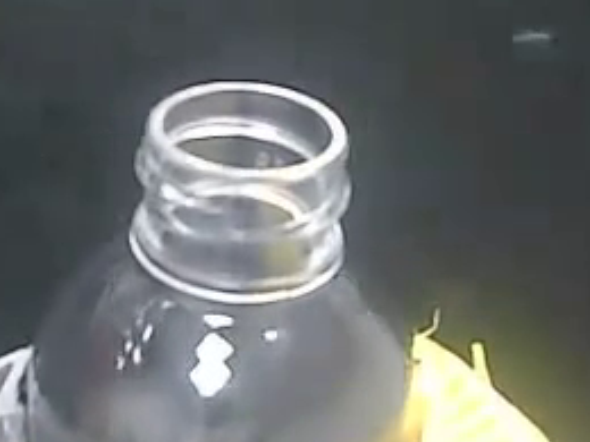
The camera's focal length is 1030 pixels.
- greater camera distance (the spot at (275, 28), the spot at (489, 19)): the spot at (489, 19)
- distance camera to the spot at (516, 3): 43 cm
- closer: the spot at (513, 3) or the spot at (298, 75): the spot at (298, 75)
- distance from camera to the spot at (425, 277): 32 cm
